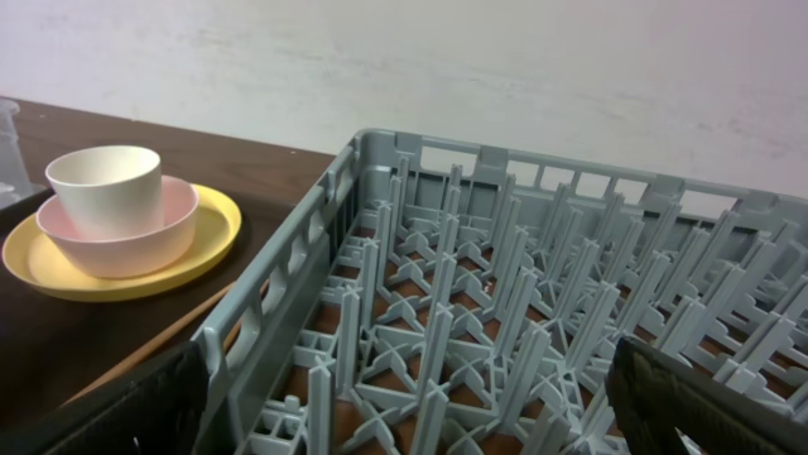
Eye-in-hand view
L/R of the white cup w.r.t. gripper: left
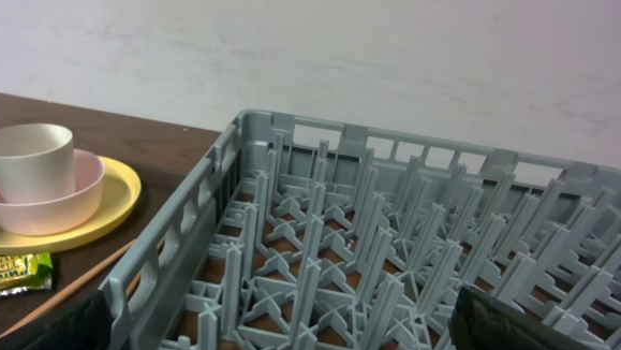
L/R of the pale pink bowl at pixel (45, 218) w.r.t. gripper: left
